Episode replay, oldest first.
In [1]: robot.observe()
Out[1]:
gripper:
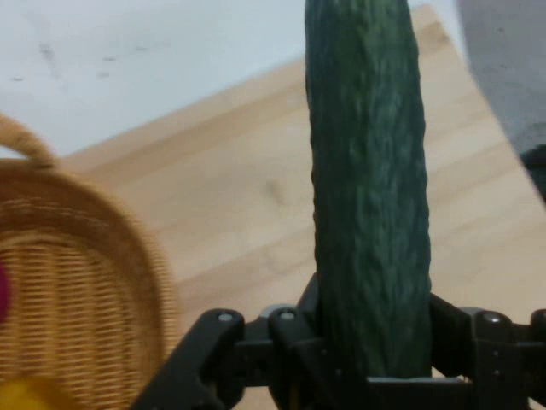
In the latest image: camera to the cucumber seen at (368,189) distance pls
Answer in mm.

About 133 millimeters.

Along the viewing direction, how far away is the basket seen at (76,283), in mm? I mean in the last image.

About 404 millimeters.

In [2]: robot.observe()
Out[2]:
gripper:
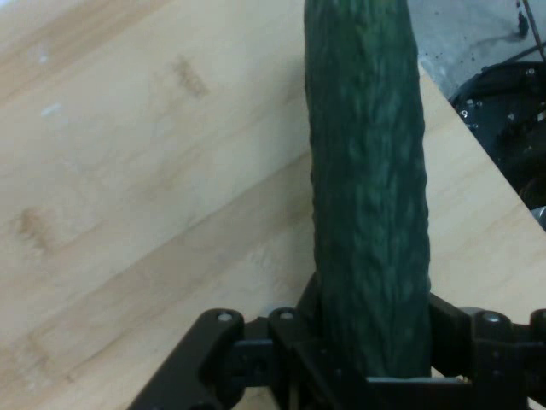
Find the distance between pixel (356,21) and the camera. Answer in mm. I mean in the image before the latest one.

About 137 millimeters.

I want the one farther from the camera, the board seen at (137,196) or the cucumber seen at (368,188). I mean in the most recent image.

The board.

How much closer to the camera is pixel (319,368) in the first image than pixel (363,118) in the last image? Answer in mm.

35 millimeters.

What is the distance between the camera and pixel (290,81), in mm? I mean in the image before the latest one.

About 443 millimeters.

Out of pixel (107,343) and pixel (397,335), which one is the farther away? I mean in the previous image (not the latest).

Pixel (107,343).

